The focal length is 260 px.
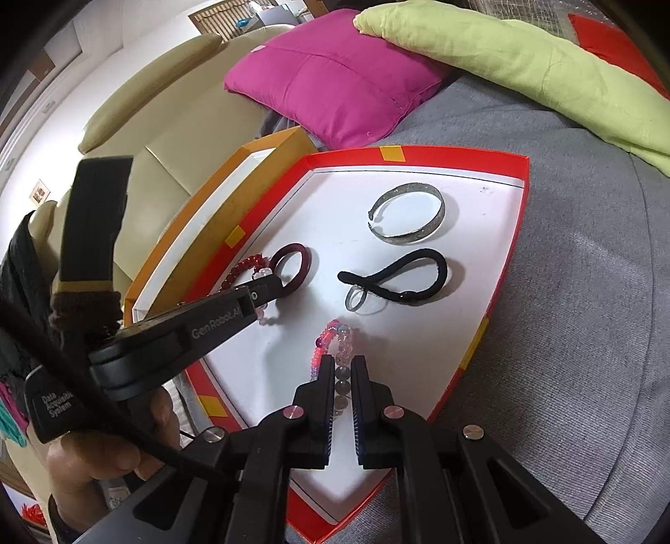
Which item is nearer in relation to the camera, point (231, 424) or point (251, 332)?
point (231, 424)

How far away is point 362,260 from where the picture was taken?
0.610 ft

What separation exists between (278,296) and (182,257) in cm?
14.1

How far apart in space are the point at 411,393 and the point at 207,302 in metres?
0.108

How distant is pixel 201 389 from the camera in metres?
0.177

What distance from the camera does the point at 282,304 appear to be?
20.4 centimetres

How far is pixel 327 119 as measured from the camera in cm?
29.0

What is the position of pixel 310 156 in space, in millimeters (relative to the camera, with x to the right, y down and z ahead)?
(-35, -172, 284)

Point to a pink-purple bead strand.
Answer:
(327, 337)

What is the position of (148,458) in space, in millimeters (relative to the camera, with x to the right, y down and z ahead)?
(-93, 80, 80)

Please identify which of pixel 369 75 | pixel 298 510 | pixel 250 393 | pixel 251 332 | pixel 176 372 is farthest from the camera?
pixel 369 75

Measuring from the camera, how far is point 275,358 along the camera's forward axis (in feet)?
0.595

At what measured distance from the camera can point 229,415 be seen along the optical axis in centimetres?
16.7

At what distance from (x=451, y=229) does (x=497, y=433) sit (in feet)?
0.431

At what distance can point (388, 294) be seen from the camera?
0.154 m

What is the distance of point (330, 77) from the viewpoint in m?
0.272

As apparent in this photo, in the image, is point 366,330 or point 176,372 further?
point 366,330

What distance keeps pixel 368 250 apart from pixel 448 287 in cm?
6.9
